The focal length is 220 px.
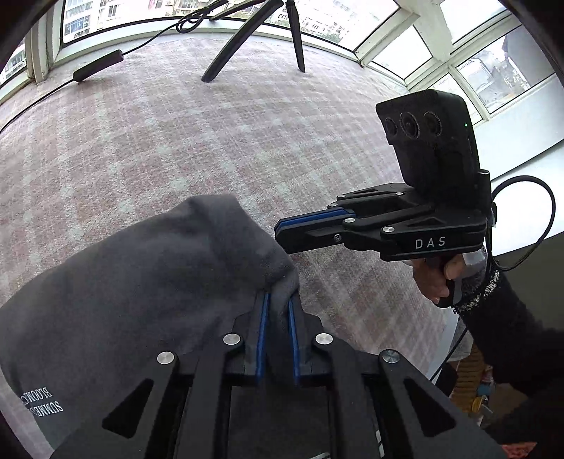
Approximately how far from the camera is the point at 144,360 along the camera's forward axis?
94mm

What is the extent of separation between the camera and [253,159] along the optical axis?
0.213 meters

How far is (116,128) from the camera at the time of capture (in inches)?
5.99

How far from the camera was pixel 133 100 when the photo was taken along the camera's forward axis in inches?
6.53

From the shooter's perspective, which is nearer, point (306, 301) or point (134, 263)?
point (134, 263)

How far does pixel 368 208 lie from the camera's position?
17.0cm

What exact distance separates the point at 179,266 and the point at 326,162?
21.5cm

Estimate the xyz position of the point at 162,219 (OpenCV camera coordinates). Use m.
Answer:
(-0.077, -0.011, 0.132)

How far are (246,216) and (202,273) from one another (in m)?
0.056

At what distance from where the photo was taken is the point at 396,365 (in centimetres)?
5.5

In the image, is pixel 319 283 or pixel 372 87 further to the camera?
pixel 372 87

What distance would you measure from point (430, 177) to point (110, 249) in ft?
0.769

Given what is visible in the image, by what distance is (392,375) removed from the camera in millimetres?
51

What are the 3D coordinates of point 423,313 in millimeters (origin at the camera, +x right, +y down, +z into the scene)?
(233, 122, 274)

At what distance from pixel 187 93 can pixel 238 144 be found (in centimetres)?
9.7

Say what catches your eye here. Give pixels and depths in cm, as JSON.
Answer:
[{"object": "plaid carpet", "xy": [176, 134], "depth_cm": 18.1}, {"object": "dark grey sweatshirt", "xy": [148, 290], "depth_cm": 11.0}]

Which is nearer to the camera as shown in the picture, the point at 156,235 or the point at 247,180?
the point at 156,235

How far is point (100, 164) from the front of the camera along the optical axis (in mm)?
140
